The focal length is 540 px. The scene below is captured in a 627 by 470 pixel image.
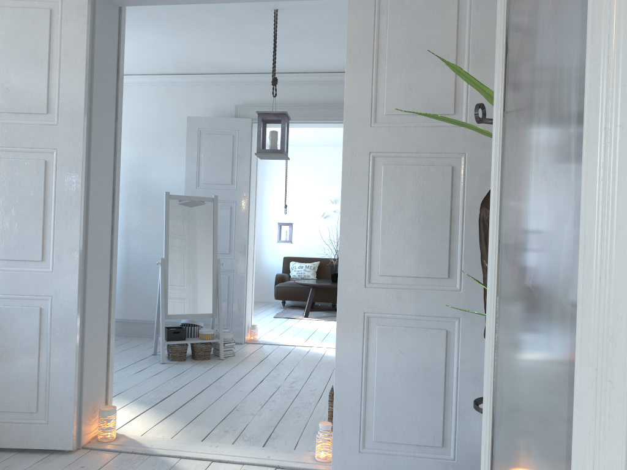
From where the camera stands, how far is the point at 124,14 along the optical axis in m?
3.00

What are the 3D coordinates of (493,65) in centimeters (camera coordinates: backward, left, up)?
(-235, -78, 78)

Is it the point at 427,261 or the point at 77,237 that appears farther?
the point at 77,237

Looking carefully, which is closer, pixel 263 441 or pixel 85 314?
pixel 85 314

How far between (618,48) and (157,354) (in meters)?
5.04

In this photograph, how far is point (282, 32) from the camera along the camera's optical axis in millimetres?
4488

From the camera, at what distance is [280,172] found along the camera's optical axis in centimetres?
973

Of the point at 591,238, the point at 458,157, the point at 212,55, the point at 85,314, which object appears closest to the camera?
the point at 591,238

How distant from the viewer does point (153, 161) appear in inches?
231

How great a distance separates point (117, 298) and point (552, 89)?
482 centimetres

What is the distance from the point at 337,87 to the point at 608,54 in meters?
5.40

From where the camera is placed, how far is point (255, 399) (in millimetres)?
3675

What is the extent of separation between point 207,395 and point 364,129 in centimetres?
226

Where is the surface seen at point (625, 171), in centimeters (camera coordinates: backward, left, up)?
(-36, -21, 5)

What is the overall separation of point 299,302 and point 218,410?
6.27 meters

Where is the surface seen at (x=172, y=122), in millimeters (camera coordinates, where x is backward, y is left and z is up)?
(-5848, 1514, 1324)

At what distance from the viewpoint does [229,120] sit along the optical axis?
5624mm

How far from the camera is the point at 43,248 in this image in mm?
2651

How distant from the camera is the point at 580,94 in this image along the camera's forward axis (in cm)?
282

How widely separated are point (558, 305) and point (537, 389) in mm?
422

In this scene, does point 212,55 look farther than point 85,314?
Yes

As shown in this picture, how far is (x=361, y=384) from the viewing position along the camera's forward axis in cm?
243

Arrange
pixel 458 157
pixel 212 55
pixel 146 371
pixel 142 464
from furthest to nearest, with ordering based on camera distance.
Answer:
pixel 212 55, pixel 146 371, pixel 142 464, pixel 458 157
